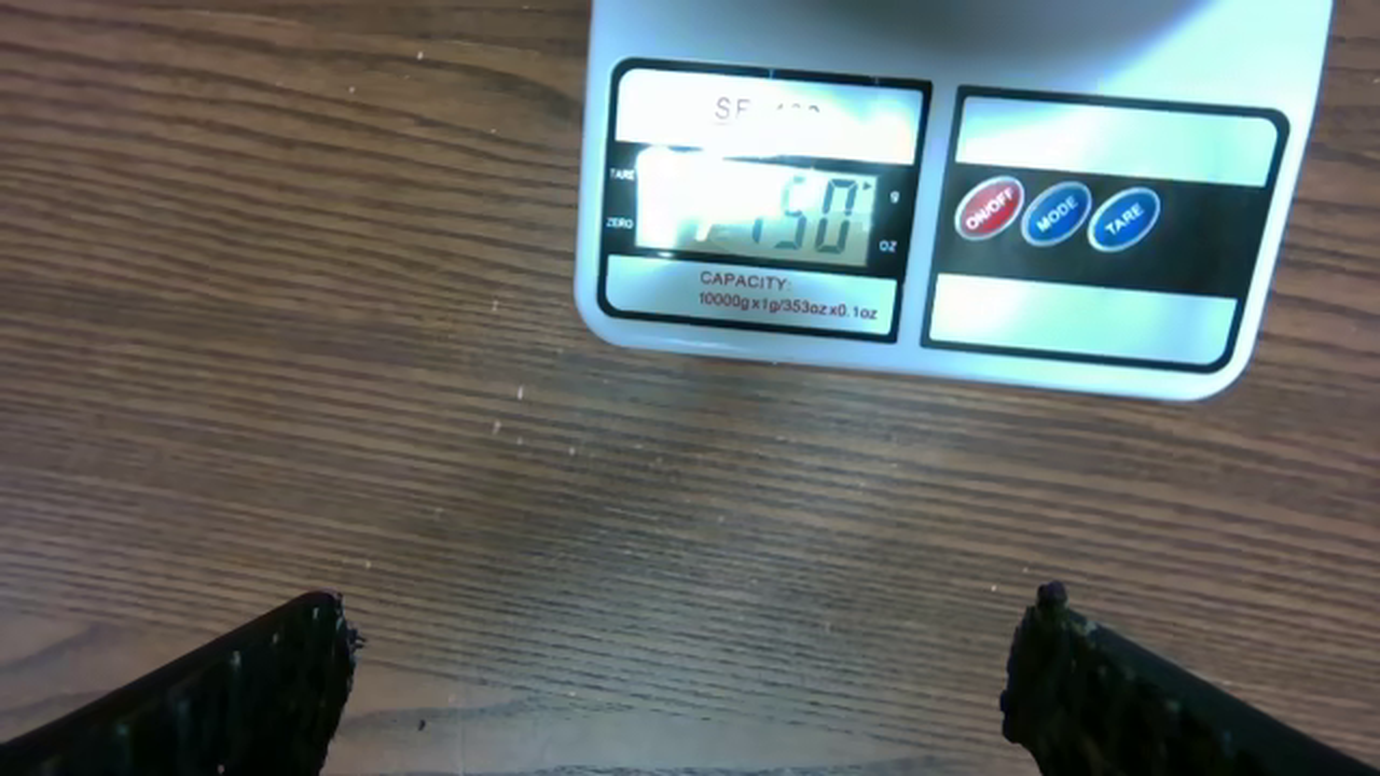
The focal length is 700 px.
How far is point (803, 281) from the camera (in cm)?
15.6
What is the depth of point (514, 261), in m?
0.18
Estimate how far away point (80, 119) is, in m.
0.18
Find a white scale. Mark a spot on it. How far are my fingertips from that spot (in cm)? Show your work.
Where the fingertips would meet: pixel (686, 637), depth: about 9.5 cm
White scale: pixel (928, 216), depth: about 15.2 cm
Ahead = object depth - fingertip depth = 15.2 - 9.5 = 5.7 cm
Right of the fingertips: about 5.2 cm
Down from the fingertips: about -7.1 cm
Distance = sqrt(ahead^2 + right^2 + down^2) = sqrt(5.7^2 + 5.2^2 + (-7.1)^2) = 10.5 cm
